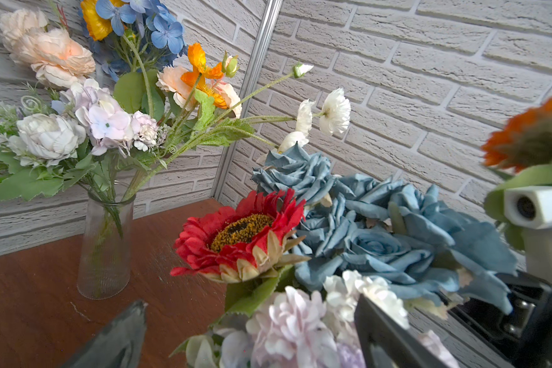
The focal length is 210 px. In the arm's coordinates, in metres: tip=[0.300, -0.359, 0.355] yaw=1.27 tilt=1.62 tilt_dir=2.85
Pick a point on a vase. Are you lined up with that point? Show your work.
Vase: pixel (104, 270)
Spot straight below the gripper: (224, 365)
Gap right in the picture ≈ -0.184 m
Gap up in the picture ≈ 0.233 m
Picture right, in the arm's axes = (cos(yaw), sin(yaw)) = (cos(1.27), sin(1.27)) = (0.296, 0.955)
Picture up, in the arm's axes = (-sin(yaw), cos(yaw)) = (-0.955, 0.296)
Move = gap right × picture right + gap up × picture up = -0.184 × (0.296, 0.955) + 0.233 × (-0.955, 0.296) = (-0.277, -0.107) m
Target = tip + move = (0.300, -0.359) + (-0.277, -0.107) = (0.023, -0.466) m
Length of the move = √((-0.277)² + (-0.107)²) = 0.297 m
Lined up (within 0.02 m)? 0.297 ≥ 0.02, so no
